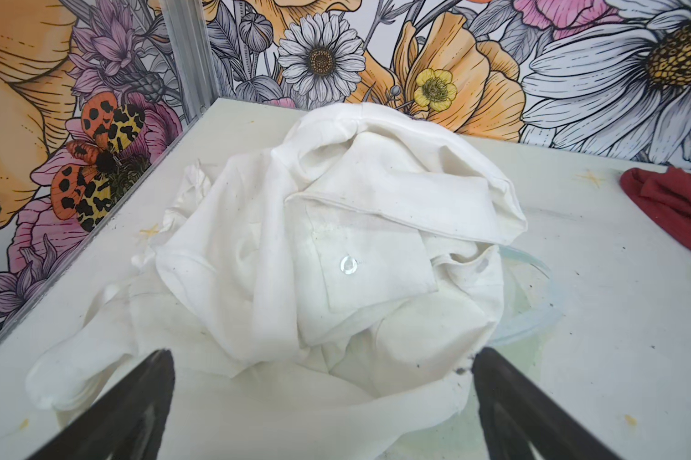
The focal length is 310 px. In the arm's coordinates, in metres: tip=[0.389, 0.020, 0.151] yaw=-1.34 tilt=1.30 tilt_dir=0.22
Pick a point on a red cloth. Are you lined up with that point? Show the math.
Red cloth: at (683, 202)
Spot straight below the gripper: (316, 438)
Offset right in the picture ~ 0.387 m
Offset up in the picture ~ 0.194 m
Picture right, in the arm's axes = (cos(yaw), sin(yaw)) = (cos(-1.34), sin(-1.34)) = (0.229, -0.973)
Picture up, in the arm's axes = (-sin(yaw), cos(yaw)) = (0.973, 0.229)
Move = offset right * picture right + offset up * picture up = 0.387 * (0.229, -0.973) + 0.194 * (0.973, 0.229) = (0.277, -0.332) m
New position = tip + move = (0.389, 0.020) + (0.277, -0.332) = (0.666, -0.312) m
Distance to move = sqrt(0.277**2 + (-0.332)**2) = 0.432 m
Lined up (within 0.02 m)? 0.432 >= 0.02, so no
